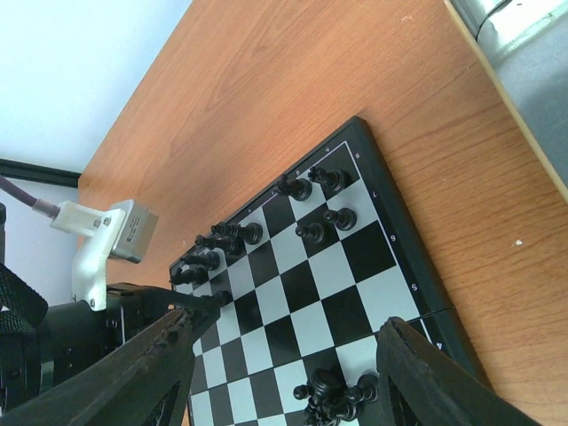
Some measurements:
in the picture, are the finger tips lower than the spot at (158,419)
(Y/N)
N

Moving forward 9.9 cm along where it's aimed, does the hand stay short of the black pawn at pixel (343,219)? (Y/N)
Y

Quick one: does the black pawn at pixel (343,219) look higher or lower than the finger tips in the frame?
higher

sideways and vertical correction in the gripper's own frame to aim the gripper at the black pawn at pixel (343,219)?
3.7 cm right, 3.9 cm down

